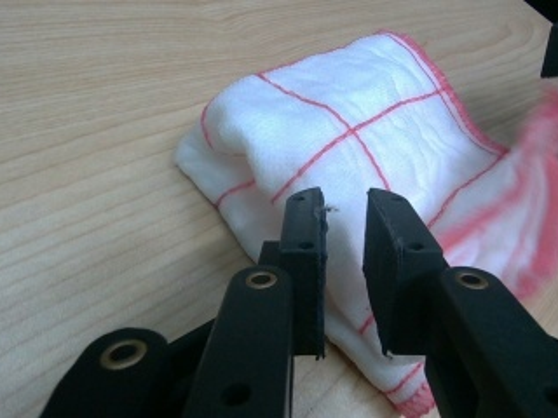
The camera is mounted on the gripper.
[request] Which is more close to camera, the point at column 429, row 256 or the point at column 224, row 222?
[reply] the point at column 429, row 256
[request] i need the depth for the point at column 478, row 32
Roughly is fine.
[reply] 30 cm
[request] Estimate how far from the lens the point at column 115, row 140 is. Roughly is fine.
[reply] 14 cm
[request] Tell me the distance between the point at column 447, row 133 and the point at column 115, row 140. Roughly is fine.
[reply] 14 cm
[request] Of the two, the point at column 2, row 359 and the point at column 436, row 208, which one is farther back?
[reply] the point at column 436, row 208
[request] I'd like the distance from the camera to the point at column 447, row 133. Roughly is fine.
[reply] 16 cm
